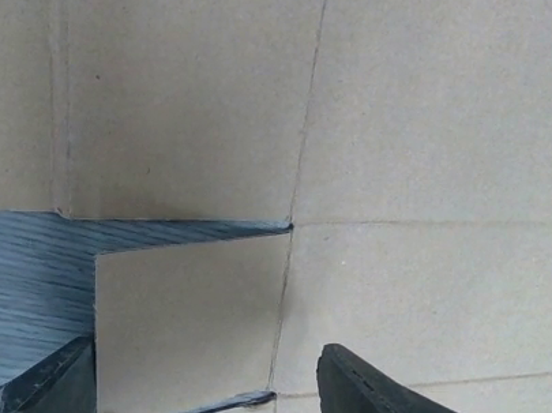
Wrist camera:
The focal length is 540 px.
- From the tips of the fingers, how far forward along the approach axis is the box located at column 438, row 115?
- 5.1cm
- Is the box located at column 438, row 115 within 4.4cm of the gripper's line of approach?
- no
